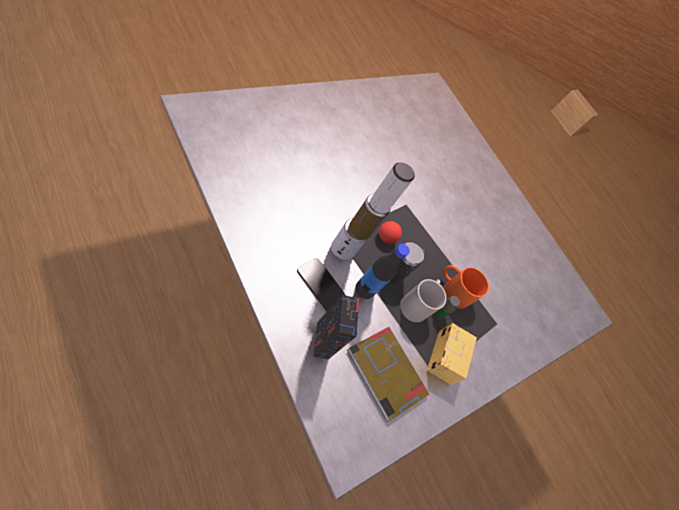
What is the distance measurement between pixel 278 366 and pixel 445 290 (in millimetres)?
548

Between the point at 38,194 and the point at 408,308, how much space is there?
1618 mm

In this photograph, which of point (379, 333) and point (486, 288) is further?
point (486, 288)

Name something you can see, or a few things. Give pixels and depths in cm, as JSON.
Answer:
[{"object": "book", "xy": [388, 373], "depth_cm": 111.9}, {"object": "can", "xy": [392, 187], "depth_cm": 98.0}, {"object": "ball", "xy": [390, 232], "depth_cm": 127.9}, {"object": "phone", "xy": [320, 282], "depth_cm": 118.3}]

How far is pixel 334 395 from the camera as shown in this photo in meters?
1.062

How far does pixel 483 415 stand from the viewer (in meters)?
2.088

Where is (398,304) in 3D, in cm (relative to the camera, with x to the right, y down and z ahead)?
(16.5, 13.8, 124.4)

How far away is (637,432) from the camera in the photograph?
2.359 m

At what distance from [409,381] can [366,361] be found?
0.125 m

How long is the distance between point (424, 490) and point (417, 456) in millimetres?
129

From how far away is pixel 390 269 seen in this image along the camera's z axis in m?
1.085

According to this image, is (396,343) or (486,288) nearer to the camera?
(396,343)

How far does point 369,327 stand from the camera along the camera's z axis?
1180mm

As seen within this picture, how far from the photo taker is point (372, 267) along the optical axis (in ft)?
3.706

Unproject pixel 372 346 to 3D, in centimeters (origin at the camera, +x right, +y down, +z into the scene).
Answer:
(8.3, 23.3, 113.8)

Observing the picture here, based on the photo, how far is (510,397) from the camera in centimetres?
218.7

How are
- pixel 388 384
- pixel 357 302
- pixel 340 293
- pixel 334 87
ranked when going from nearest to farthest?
pixel 357 302
pixel 388 384
pixel 340 293
pixel 334 87

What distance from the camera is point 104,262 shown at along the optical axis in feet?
5.943
